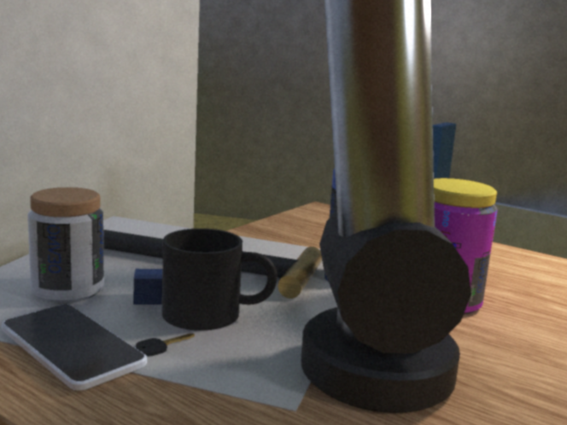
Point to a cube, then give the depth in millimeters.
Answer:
(148, 287), 654 millimeters

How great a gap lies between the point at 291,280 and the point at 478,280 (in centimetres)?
20.1

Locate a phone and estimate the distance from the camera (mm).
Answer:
(73,346), 547 mm

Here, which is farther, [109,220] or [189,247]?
[109,220]

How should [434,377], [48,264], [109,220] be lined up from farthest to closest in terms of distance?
[109,220] → [48,264] → [434,377]

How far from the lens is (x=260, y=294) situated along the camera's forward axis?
2.085 feet

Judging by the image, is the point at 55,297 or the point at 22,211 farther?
the point at 22,211

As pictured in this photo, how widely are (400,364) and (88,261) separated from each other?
1.098 feet

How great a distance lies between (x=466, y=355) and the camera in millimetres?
600

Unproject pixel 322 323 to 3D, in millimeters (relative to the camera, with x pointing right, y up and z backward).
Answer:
(35, -99, -564)

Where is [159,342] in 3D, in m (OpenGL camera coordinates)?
(-0.113, -0.119, -0.575)

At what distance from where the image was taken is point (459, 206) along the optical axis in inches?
25.73

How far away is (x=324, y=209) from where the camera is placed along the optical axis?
1.076 metres

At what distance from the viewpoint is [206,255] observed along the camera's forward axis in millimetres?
590

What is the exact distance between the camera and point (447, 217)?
656 millimetres

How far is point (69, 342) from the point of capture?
21.82 inches

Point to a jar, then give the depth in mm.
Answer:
(66, 244), 628 mm

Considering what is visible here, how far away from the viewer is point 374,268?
47.1 cm

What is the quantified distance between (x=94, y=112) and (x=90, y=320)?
0.547 metres

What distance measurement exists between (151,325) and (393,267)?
26.4 cm

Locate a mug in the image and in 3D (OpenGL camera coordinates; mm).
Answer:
[207, 278], at (-72, -63, -597)
